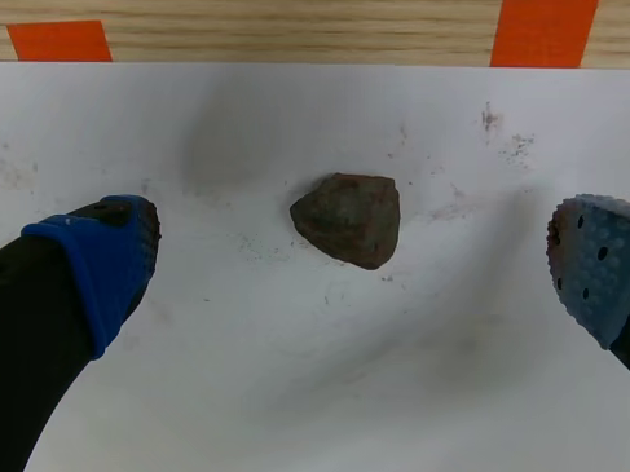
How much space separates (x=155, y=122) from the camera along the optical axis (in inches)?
4.52

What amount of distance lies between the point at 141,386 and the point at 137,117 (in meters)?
0.090

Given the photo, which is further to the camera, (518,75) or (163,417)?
(163,417)

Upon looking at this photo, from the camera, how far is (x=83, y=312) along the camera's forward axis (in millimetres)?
90

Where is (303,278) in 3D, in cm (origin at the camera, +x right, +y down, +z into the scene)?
(-0.3, 1.2, 14.0)

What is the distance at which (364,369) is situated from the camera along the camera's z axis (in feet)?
0.527

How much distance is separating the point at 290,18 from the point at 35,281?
69 millimetres

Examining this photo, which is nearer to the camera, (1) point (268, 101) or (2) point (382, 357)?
(1) point (268, 101)

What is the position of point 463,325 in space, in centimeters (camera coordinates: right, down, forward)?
(4.4, 2.6, 15.1)

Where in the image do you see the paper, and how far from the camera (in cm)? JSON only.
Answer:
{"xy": [308, 417], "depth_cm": 17.2}

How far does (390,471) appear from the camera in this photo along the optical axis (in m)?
0.190

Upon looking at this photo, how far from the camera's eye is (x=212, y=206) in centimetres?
12.7

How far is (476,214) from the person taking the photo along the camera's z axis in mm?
130

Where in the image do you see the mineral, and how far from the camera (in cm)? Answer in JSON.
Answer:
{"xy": [346, 219], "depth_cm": 11.2}

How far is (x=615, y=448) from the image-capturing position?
186 millimetres

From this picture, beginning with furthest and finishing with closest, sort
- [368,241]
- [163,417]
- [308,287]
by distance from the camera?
[163,417], [308,287], [368,241]

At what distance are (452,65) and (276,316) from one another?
0.082m

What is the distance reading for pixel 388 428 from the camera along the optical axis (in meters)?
0.177
